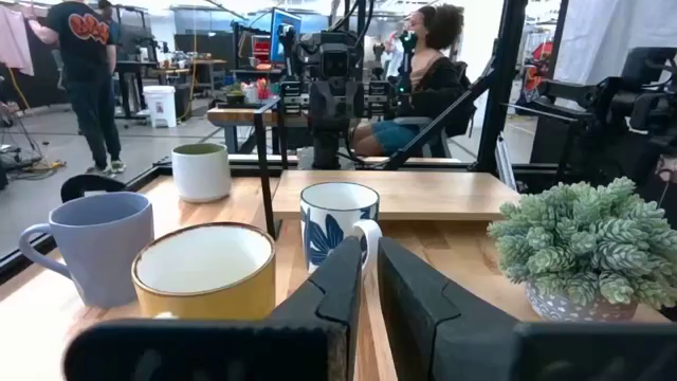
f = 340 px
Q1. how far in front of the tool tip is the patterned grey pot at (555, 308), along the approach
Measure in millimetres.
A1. 172 millimetres

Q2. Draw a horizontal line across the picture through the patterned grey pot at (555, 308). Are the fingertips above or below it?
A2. above

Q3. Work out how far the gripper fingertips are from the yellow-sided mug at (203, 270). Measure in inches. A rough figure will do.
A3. 7 inches

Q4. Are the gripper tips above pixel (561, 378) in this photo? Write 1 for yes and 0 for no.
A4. 1

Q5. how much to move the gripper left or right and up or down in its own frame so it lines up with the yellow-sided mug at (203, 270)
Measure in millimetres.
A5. 111 millimetres left, 83 millimetres down

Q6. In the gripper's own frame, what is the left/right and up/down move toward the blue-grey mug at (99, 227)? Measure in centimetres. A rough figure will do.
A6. 24 centimetres left, 8 centimetres down

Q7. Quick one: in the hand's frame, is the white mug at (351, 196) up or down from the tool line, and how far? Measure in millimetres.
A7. 86 millimetres down

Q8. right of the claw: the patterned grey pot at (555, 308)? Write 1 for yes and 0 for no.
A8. 1

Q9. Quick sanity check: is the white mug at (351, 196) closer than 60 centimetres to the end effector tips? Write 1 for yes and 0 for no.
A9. 1

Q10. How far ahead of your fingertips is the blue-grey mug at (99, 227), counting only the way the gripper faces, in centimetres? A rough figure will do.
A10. 19 centimetres

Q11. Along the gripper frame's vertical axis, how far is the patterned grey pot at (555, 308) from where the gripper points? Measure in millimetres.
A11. 159 millimetres down

